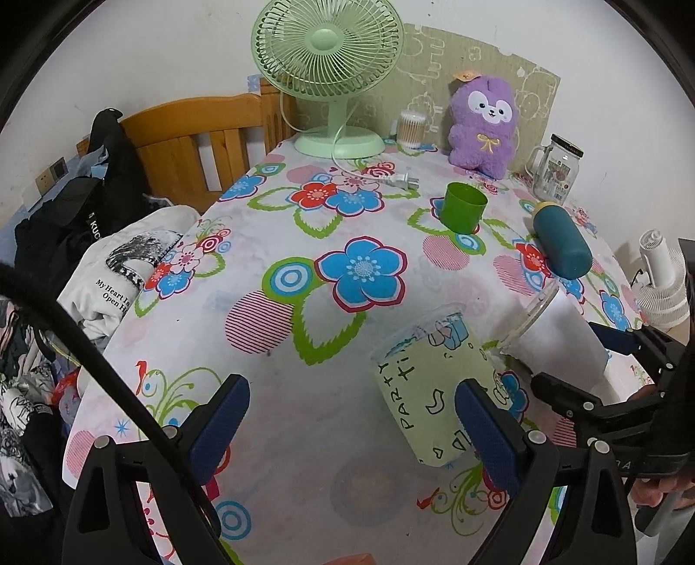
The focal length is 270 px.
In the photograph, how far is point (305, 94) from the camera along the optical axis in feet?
1.014

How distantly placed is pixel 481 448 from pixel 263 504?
0.131 metres

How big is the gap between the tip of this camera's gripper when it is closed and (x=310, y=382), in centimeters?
5.9

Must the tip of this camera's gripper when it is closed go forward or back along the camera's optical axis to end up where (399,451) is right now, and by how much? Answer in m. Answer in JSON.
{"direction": "forward", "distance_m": 0.021}

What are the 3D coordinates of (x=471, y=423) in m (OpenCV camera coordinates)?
(0.049, 0.049, 0.092)

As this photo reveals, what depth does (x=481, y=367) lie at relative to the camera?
0.123 meters

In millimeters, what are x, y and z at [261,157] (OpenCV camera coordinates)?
(-226, -371, 582)

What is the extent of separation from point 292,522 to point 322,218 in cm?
29.0

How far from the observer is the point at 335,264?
250 mm

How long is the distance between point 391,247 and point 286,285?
0.374 ft

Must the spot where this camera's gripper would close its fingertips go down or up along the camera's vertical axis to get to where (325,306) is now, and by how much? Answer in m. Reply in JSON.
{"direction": "up", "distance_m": 0.032}

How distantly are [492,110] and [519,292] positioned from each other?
1.212 ft

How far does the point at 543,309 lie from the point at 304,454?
0.184 m

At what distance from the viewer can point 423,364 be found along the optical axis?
0.405ft

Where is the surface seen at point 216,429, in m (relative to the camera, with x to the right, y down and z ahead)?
(-0.046, 0.044, 0.077)

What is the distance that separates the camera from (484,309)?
22.6 centimetres

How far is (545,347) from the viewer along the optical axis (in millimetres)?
149

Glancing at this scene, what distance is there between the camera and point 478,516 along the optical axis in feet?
0.392

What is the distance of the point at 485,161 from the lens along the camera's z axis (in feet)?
1.332

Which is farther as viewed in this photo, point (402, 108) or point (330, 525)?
point (402, 108)

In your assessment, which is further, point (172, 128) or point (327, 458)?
point (172, 128)

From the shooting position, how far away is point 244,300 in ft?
0.717

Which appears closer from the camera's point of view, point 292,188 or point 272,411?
point 272,411

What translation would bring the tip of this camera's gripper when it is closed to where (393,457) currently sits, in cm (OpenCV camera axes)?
(2.8, 6.3, 1.8)

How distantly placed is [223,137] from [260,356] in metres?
0.618

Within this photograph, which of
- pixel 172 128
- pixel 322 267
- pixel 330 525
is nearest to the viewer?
pixel 330 525

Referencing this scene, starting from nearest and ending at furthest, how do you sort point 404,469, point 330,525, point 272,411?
1. point 330,525
2. point 404,469
3. point 272,411
